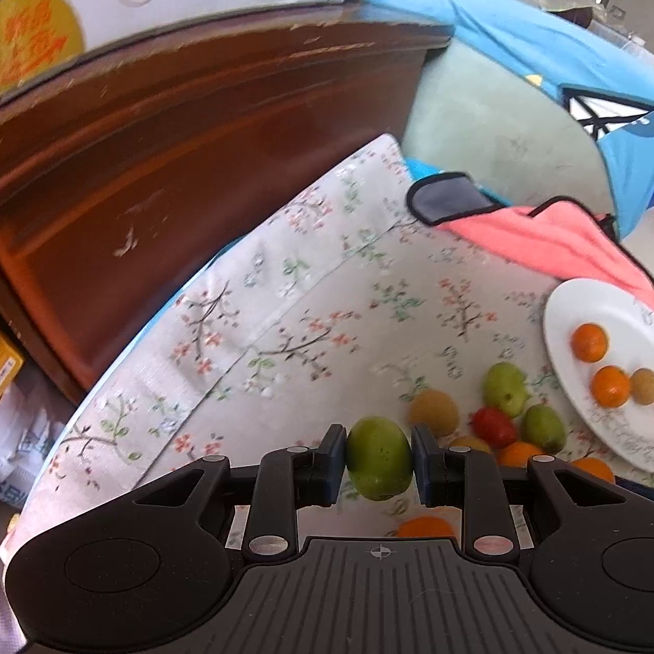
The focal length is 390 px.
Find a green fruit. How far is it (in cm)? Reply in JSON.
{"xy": [379, 457], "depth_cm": 12.9}
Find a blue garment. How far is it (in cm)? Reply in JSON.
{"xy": [580, 67], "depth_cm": 29.5}
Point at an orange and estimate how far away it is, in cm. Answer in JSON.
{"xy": [611, 383], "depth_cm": 24.9}
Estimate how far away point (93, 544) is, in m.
0.049
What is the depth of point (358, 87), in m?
0.278
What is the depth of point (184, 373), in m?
0.201
